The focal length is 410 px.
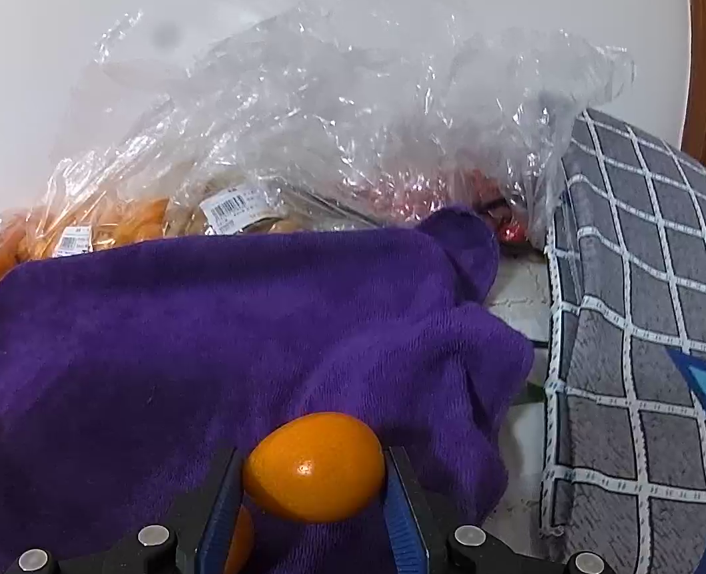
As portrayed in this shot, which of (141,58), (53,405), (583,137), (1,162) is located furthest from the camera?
(1,162)

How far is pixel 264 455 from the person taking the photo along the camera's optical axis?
102 mm

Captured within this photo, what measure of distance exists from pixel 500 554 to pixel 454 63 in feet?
0.75

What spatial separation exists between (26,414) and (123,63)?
12.48 inches

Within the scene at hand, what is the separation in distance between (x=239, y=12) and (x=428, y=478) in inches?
14.84

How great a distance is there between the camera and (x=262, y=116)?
0.29 metres

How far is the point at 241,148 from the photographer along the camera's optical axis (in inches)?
11.36

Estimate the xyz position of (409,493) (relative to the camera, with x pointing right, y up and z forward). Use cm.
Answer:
(1.4, -4.8, 8.8)

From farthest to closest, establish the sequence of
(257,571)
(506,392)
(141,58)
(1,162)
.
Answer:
(1,162)
(141,58)
(506,392)
(257,571)

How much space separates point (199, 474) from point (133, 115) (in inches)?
12.93

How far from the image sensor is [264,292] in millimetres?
237

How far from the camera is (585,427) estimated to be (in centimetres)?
13.5

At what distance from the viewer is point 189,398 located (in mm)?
182

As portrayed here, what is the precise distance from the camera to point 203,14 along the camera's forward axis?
11.68 inches

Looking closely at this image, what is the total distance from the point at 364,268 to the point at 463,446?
0.12 meters

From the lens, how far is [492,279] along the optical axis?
0.22m

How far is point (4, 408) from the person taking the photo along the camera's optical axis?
0.581 feet

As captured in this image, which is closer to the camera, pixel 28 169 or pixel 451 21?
pixel 451 21

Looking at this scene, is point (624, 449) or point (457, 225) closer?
point (624, 449)

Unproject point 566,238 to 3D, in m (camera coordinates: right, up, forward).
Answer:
(0.118, 0.030, 0.206)

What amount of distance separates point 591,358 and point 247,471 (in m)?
0.15

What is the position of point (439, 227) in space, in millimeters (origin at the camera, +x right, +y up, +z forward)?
(49, 35, 231)

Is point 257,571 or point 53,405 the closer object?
point 257,571
